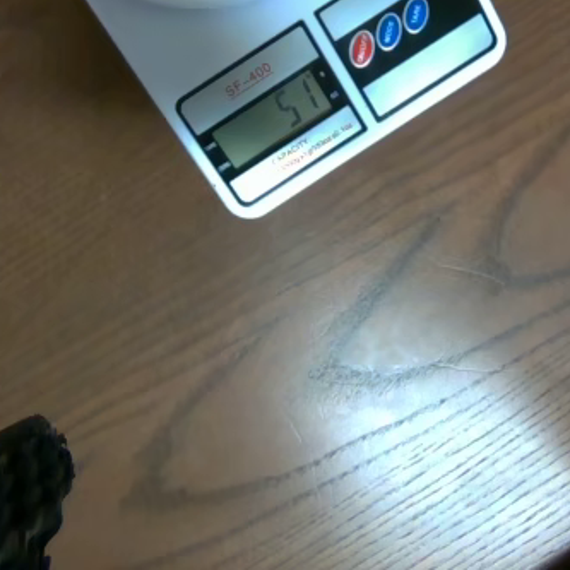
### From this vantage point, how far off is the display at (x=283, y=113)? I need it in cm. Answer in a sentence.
Measured from the camera, the display at (x=283, y=113) is 24.9 centimetres away.

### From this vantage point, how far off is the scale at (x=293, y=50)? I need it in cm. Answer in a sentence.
Measured from the camera, the scale at (x=293, y=50) is 24.2 centimetres away.

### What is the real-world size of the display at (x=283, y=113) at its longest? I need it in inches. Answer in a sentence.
The estimated length of the display at (x=283, y=113) is 2.0 inches.

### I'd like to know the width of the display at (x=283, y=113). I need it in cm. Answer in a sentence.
The real width of the display at (x=283, y=113) is roughly 2.0 centimetres.

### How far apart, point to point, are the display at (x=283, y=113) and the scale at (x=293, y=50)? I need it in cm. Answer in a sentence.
distance from the display at (x=283, y=113) to the scale at (x=293, y=50) is roughly 2.7 centimetres

